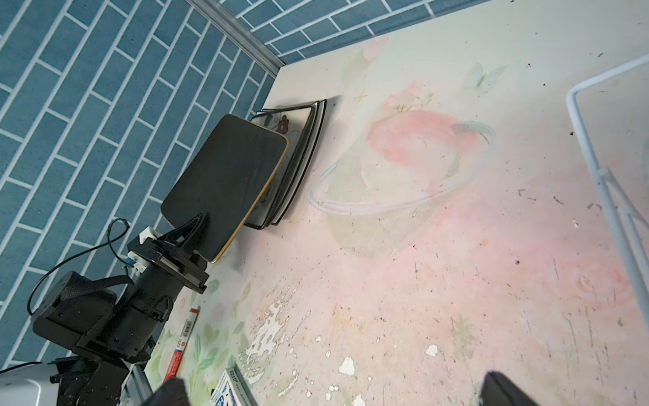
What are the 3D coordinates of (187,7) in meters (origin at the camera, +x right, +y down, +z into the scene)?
(-0.294, -0.393, 0.704)

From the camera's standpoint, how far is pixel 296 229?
50.4 centimetres

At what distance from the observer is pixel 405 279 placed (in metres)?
0.34

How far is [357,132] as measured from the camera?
492mm

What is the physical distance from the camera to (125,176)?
66.3 centimetres

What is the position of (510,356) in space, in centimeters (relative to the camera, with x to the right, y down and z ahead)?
(15.0, 11.5, 25.5)

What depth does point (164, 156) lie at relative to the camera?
2.311 ft

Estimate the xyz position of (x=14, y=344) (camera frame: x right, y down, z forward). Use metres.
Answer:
(-0.554, 0.236, 0.579)

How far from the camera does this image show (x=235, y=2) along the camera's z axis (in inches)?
27.16

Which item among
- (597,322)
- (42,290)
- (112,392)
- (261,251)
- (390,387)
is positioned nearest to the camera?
(597,322)

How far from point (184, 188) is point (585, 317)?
544 millimetres

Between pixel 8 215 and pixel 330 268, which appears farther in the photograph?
pixel 8 215

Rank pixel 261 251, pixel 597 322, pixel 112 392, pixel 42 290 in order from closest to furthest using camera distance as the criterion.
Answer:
pixel 597 322, pixel 112 392, pixel 261 251, pixel 42 290

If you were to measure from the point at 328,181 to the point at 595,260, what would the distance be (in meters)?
0.33

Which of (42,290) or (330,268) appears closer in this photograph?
(330,268)

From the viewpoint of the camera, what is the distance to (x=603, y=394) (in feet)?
0.69

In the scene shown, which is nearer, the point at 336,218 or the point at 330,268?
the point at 330,268

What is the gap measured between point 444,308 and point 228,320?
0.37 m

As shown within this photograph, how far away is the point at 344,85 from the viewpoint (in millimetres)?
569

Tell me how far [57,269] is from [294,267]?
0.48 meters

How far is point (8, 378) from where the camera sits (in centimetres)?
33.2

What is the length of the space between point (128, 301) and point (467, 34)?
541 mm

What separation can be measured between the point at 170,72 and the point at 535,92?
67.4 centimetres
